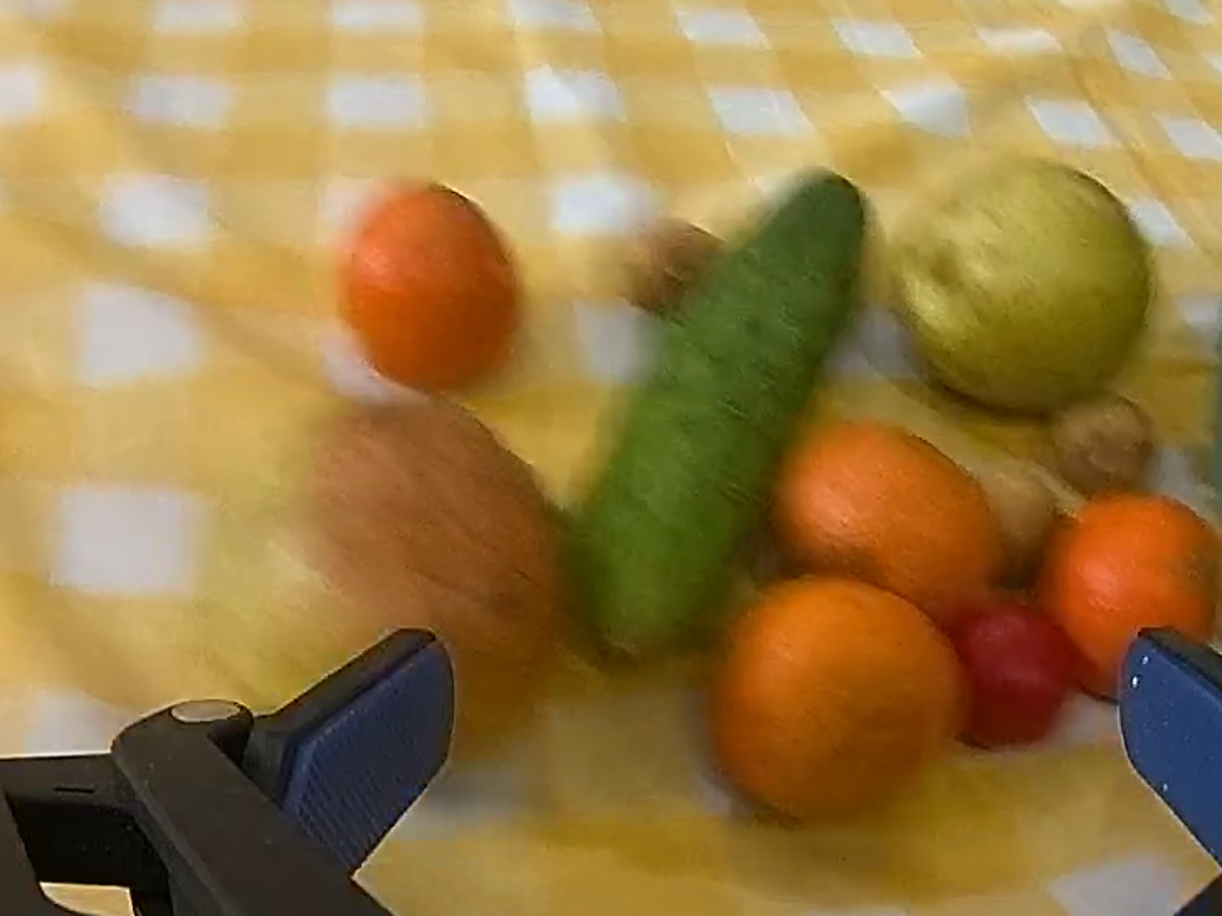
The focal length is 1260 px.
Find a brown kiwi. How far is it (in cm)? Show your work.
Pixel: (444, 531)
Edge pixels: (318, 432), (556, 660)
Apparent span = √((556 − 318)² + (660 − 432)²) = 330 px
True span ≈ 5.4 cm
Depth = focal length × true span ÷ apparent span = 1260 × 5.4 ÷ 330 = 20.6 cm
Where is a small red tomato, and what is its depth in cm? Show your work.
Pixel: (1016, 674)
Edge pixels: (1009, 598), (1024, 745)
Apparent span = √((1024 − 1009)² + (745 − 598)²) = 148 px
True span ≈ 3.0 cm
Depth = focal length × true span ÷ apparent span = 1260 × 3.0 ÷ 148 = 25.5 cm
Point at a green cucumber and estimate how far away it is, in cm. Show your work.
Pixel: (721, 417)
Edge pixels: (638, 373), (793, 443)
Apparent span = √((793 − 638)² + (443 − 373)²) = 170 px
True span ≈ 3.5 cm
Depth = focal length × true span ÷ apparent span = 1260 × 3.5 ÷ 170 = 25.9 cm
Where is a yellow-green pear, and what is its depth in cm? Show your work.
Pixel: (1024, 283)
Edge pixels: (966, 162), (1082, 405)
Apparent span = √((1082 − 966)² + (405 − 162)²) = 269 px
True span ≈ 6.7 cm
Depth = focal length × true span ÷ apparent span = 1260 × 6.7 ÷ 269 = 31.4 cm
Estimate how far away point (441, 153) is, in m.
0.351
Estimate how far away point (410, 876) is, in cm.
19.7
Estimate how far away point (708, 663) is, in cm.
24.4
